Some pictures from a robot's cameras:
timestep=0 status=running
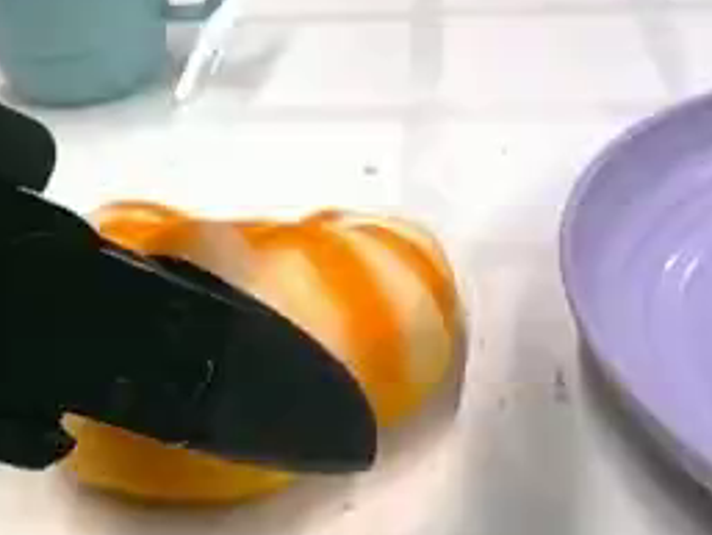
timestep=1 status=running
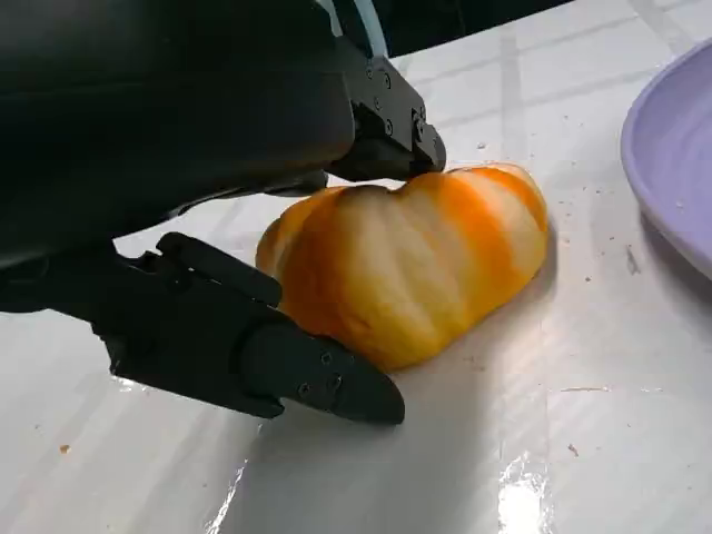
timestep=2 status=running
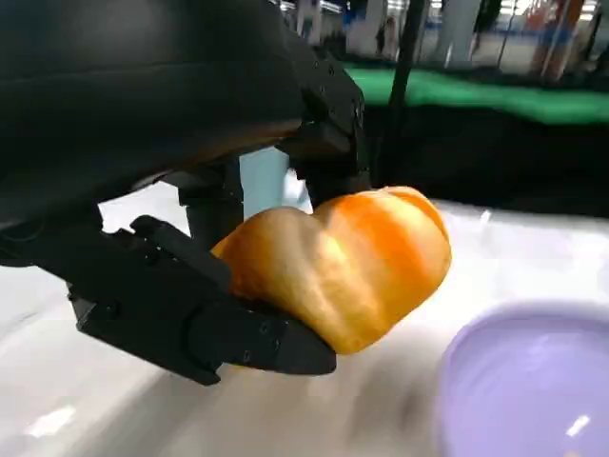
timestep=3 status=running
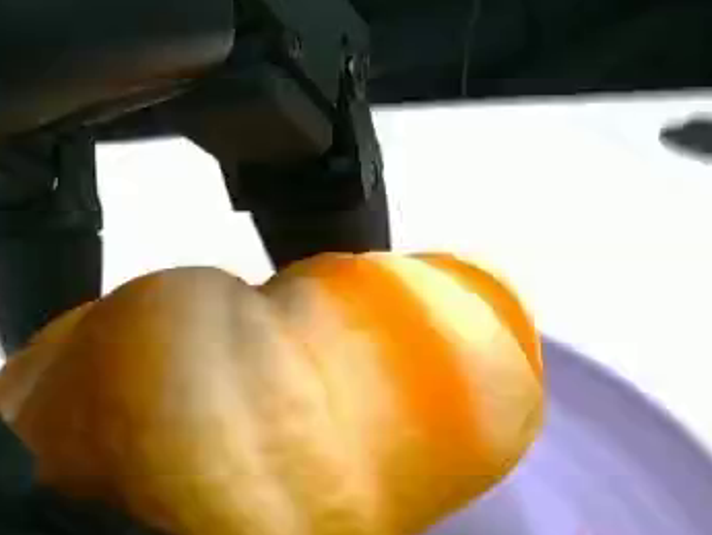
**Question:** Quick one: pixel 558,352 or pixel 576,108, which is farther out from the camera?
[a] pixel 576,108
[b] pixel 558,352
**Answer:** [a] pixel 576,108

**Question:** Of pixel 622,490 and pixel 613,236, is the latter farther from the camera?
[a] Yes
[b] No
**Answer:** [a] Yes

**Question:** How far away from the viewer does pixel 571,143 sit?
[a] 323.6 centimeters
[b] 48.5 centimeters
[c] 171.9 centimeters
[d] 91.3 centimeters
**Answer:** [b] 48.5 centimeters

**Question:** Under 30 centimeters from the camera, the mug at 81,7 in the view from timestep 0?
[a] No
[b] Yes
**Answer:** [a] No

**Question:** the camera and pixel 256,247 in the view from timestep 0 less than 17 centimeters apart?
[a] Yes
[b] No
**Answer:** [b] No

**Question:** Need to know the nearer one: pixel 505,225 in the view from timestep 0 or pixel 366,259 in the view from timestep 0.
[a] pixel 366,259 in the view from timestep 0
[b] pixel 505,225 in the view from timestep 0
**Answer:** [a] pixel 366,259 in the view from timestep 0

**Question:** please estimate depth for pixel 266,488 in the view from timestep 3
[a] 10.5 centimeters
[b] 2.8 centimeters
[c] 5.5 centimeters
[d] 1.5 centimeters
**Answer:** [a] 10.5 centimeters

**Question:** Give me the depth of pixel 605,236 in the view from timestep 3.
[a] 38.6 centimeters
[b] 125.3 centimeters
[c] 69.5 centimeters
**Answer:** [a] 38.6 centimeters

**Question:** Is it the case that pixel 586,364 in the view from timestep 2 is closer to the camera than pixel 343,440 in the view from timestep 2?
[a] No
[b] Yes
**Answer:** [a] No

